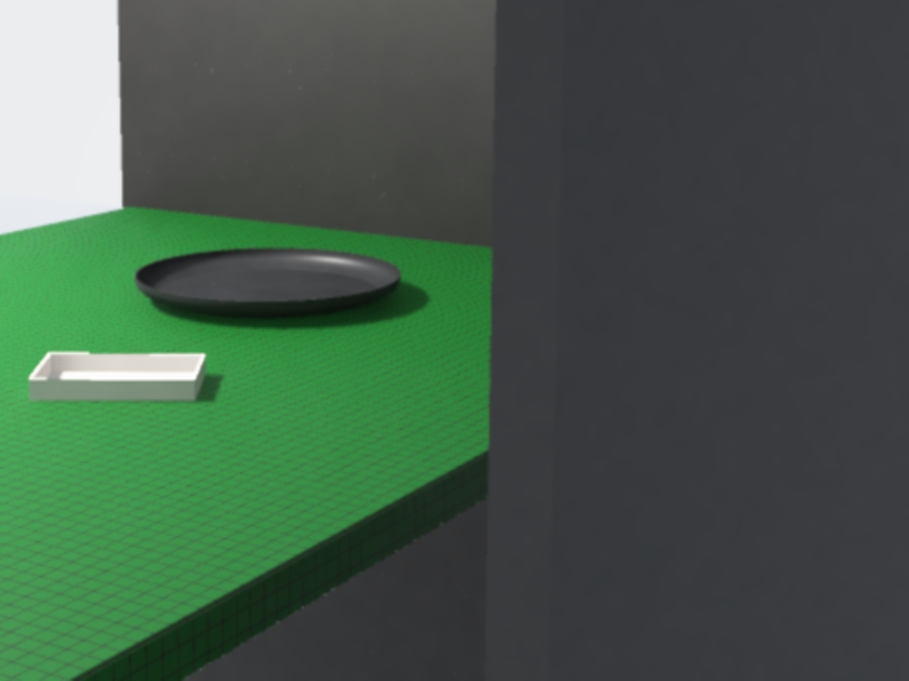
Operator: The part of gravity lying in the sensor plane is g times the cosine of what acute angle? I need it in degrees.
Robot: 14
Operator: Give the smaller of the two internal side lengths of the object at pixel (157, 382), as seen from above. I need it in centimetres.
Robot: 6.3
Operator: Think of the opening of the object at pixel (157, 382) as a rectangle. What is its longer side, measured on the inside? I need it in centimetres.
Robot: 10.6
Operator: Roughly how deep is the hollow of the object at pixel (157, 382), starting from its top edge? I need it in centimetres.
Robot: 1.3
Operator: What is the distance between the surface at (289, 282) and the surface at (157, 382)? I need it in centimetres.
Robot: 35.7
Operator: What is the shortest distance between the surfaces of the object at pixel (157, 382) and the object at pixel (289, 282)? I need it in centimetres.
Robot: 13.5
